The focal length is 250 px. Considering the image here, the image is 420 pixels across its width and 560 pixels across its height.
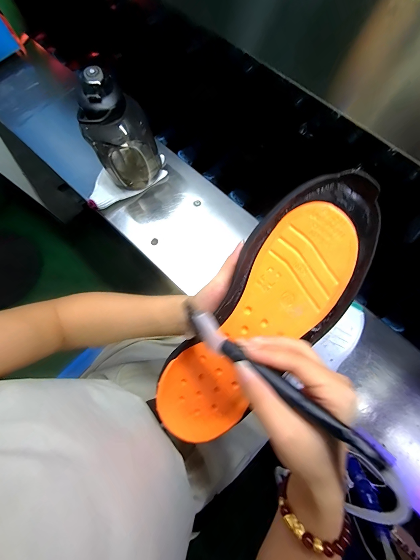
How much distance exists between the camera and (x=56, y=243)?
148.2 centimetres

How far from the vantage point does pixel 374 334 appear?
0.488 m

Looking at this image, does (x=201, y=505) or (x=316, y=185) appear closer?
(x=316, y=185)

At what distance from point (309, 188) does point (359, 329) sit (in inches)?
13.94

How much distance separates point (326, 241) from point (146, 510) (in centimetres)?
27.4

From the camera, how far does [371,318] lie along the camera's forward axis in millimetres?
491

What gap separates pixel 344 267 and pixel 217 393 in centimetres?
19.2

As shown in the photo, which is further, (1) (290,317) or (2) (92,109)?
(2) (92,109)

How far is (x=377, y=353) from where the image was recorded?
0.478 metres

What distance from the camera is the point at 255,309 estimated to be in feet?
0.868

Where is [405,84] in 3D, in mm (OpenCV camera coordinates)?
(400, -398, 493)

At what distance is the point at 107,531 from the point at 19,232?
5.436 feet

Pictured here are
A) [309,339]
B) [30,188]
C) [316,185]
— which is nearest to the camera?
[316,185]

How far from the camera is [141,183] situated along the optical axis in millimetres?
599

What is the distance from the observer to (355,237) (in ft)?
0.756

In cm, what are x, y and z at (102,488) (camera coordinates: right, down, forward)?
(-7.2, 14.2, 17.4)

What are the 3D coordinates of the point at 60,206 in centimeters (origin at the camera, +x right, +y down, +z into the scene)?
(-64.5, -31.9, 114.3)

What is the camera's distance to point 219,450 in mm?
361

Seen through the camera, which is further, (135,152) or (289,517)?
(135,152)

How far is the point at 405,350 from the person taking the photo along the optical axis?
49.2cm

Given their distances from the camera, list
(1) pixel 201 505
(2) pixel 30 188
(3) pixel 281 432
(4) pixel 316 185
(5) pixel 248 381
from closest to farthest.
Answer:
(3) pixel 281 432
(5) pixel 248 381
(4) pixel 316 185
(1) pixel 201 505
(2) pixel 30 188

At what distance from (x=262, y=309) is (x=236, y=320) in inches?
1.16
